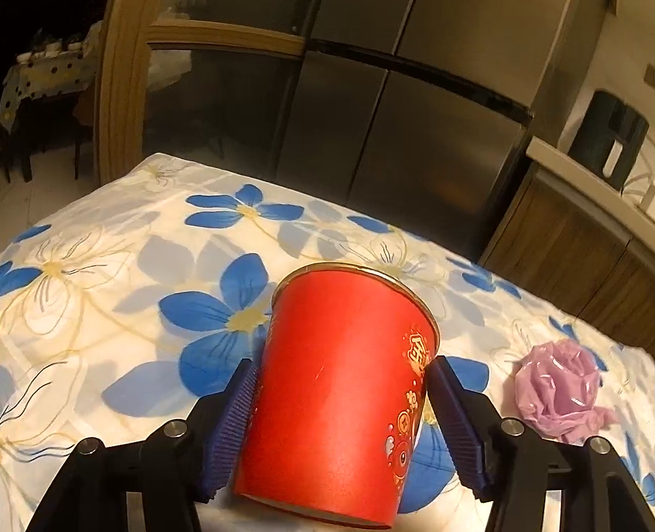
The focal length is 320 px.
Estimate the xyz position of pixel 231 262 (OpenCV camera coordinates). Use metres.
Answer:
(-0.064, -0.003, 0.210)

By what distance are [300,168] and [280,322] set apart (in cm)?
97.9

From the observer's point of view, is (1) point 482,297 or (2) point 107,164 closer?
(1) point 482,297

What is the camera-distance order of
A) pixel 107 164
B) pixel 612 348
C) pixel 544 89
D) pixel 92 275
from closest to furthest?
pixel 92 275
pixel 612 348
pixel 544 89
pixel 107 164

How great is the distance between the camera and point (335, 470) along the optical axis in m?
0.072

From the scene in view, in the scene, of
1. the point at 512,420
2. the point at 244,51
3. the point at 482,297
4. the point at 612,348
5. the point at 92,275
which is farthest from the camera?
the point at 244,51

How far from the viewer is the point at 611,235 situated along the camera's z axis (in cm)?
53.7

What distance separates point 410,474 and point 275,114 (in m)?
1.171

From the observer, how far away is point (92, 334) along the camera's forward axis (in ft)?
0.428

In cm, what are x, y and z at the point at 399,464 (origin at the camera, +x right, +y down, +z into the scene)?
(2.1, 6.0, 8.3)

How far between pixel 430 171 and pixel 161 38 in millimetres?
778

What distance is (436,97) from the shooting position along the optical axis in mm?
641

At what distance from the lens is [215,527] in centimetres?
8.5

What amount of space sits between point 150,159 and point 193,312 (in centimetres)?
28.3

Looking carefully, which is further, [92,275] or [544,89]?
[544,89]

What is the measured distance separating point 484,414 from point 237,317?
0.136 metres

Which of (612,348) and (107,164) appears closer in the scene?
(612,348)

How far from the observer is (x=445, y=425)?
0.088 metres

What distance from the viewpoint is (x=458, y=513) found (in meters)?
0.108

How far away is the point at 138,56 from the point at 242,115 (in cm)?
46.8

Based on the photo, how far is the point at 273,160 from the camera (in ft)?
3.751

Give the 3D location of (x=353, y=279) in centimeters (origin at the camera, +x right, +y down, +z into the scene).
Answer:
(0.9, 0.5, 11.6)

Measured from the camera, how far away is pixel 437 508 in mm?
110
